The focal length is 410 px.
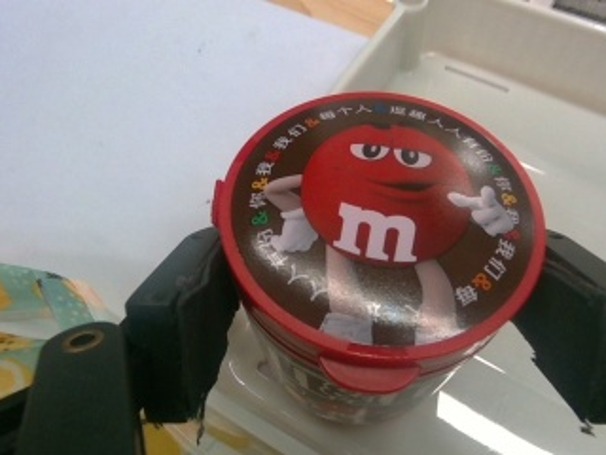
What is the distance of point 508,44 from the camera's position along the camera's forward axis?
7.60 inches

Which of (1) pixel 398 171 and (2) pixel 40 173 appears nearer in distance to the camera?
(1) pixel 398 171

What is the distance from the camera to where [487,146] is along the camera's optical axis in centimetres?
9.1

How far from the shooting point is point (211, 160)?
0.199 meters

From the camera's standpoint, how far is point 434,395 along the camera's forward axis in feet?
0.463

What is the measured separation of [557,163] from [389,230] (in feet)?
0.477

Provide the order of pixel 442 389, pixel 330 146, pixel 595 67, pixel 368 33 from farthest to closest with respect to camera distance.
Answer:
pixel 368 33 > pixel 595 67 > pixel 442 389 > pixel 330 146

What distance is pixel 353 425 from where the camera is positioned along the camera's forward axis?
0.138 meters

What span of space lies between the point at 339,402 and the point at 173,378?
0.118 feet

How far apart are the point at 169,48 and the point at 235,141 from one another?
0.081m

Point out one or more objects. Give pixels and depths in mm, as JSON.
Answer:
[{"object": "tray floor", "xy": [599, 120], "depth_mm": 189}]

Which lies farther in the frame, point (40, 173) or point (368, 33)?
point (368, 33)

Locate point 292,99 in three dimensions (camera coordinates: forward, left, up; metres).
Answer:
(0.213, 0.005, 0.066)

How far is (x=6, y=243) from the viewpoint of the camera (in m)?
0.188

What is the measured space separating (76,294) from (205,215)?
0.060m

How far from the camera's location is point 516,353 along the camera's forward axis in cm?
14.5

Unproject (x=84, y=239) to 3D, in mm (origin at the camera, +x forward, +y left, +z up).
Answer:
(186, 94, -5)

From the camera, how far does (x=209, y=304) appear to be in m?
0.078
